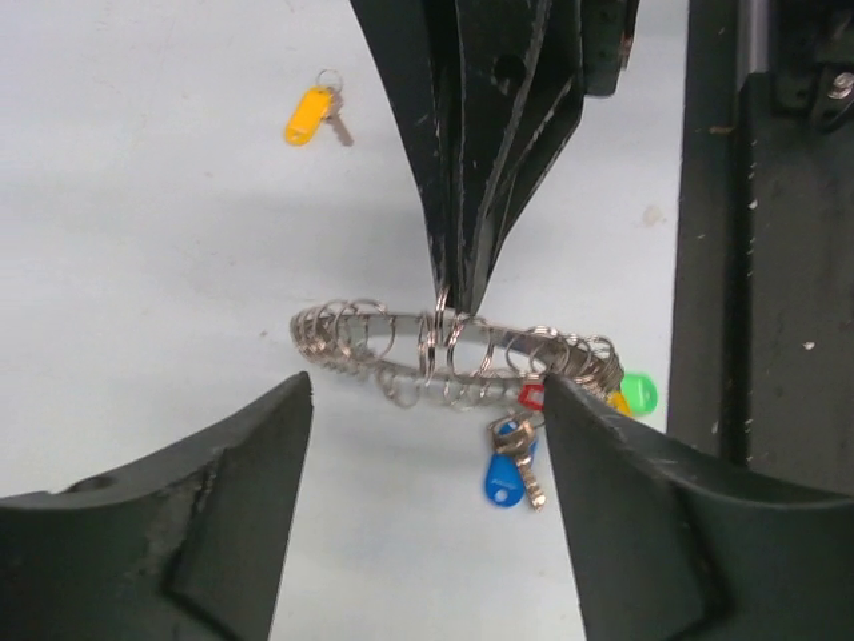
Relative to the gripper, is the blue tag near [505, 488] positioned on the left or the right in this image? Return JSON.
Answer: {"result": "right"}
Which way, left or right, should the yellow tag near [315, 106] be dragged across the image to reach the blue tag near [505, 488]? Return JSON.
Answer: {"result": "right"}
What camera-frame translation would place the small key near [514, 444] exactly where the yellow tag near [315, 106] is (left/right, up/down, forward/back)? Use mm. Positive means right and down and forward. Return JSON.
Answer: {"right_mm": -130, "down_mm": -225, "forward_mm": 87}
